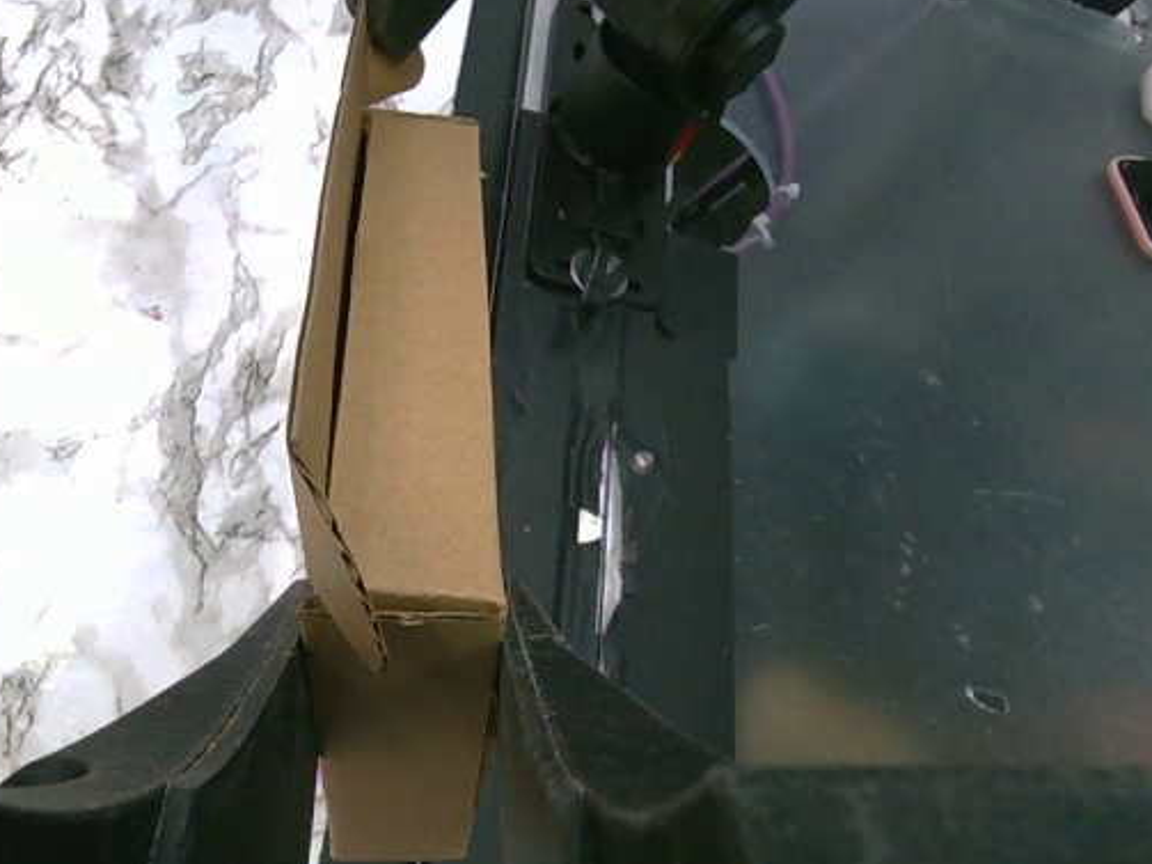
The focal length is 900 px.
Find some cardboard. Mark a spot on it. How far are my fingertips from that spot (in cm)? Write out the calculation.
Where the fingertips would meet: at (409, 601), depth ≈ 14.9 cm
Cardboard: at (392, 367), depth ≈ 13.6 cm
Forward = object depth - fingertip depth = 13.6 - 14.9 = -1.3 cm
Right of the fingertips ≈ -0.2 cm
Down from the fingertips ≈ -3.7 cm
Distance = √(forward² + right² + down²) = √((-1.3)² + (-0.2)² + (-3.7)²) = 3.9 cm
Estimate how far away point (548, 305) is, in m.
0.431
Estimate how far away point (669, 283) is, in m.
0.454
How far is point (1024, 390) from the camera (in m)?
0.502
